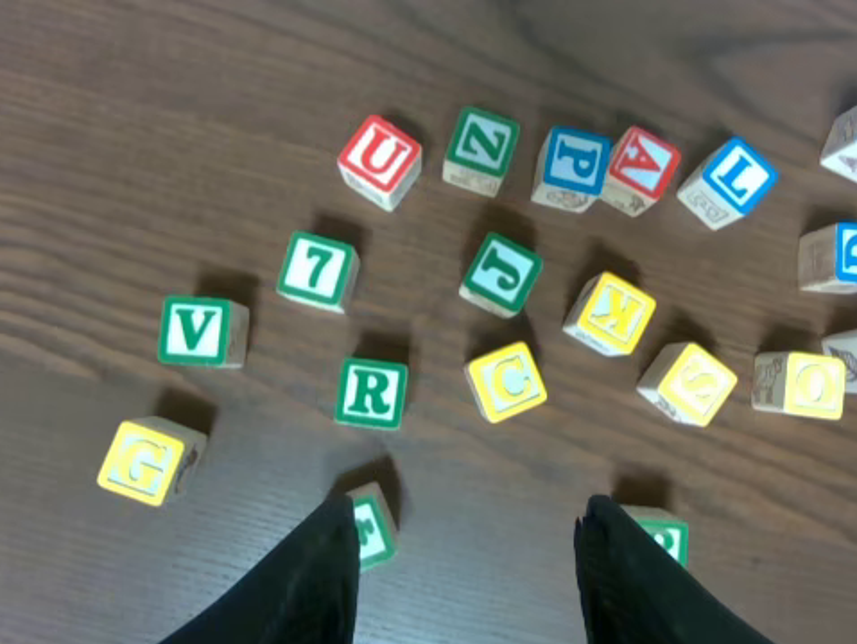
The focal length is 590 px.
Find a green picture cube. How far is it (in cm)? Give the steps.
Position in the image: (481, 151)
Opposite edges: (467, 189), (493, 115)
Apparent size = sqrt((493 - 467)^2 + (189 - 115)^2) = 78 px
Actual size: about 3.8 cm
Depth = focal length * actual size / apparent size = 590 * 3.8 / 78 = 28.7 cm
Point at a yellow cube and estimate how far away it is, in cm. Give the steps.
Position in the image: (504, 377)
Opposite edges: (475, 395), (537, 370)
Apparent size = sqrt((537 - 475)^2 + (395 - 370)^2) = 67 px
Actual size: about 3.1 cm
Depth = focal length * actual size / apparent size = 590 * 3.1 / 67 = 27.3 cm
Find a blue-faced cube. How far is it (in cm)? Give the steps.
Position in the image: (723, 191)
Opposite edges: (704, 161), (752, 209)
Apparent size = sqrt((752 - 704)^2 + (209 - 161)^2) = 68 px
Actual size: about 3.4 cm
Depth = focal length * actual size / apparent size = 590 * 3.4 / 68 = 29.5 cm
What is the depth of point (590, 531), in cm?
8.8
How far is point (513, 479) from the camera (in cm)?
29.6
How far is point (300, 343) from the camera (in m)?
0.294
